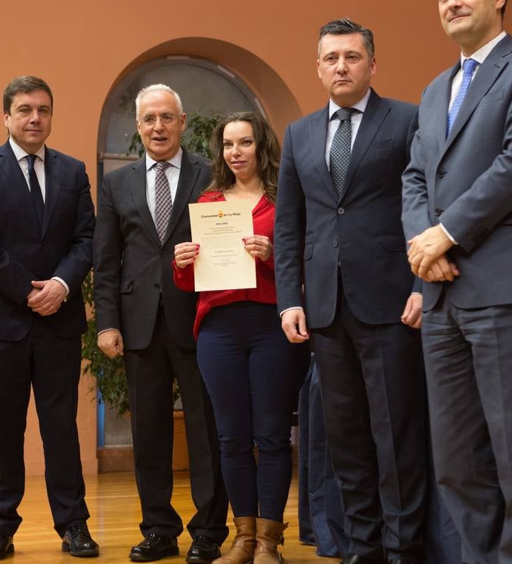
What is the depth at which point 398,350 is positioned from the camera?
2.71m

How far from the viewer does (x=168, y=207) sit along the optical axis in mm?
3328

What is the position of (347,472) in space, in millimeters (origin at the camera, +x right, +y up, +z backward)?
(271, -562, -2834)

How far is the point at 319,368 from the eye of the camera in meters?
2.86

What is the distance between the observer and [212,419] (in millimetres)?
3289

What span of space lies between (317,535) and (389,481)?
73 centimetres

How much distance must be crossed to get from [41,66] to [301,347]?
12.1ft

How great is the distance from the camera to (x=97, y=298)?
3.37 m

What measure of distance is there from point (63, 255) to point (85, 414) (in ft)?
9.09

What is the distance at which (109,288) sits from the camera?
335 centimetres

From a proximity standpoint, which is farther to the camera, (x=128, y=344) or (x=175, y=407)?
(x=175, y=407)

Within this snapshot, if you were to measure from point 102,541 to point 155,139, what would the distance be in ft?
5.05

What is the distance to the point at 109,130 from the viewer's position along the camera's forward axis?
21.6 ft

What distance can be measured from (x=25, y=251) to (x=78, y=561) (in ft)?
3.61

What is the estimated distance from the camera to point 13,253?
343 centimetres

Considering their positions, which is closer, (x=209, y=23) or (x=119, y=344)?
(x=119, y=344)

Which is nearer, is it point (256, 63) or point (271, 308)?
point (271, 308)

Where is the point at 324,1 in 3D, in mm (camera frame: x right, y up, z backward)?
(481, 1961, -6715)

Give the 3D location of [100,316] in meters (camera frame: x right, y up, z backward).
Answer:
(-0.54, -0.12, -3.33)

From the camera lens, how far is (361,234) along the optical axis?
9.03ft

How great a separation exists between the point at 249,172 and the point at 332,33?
23.0 inches
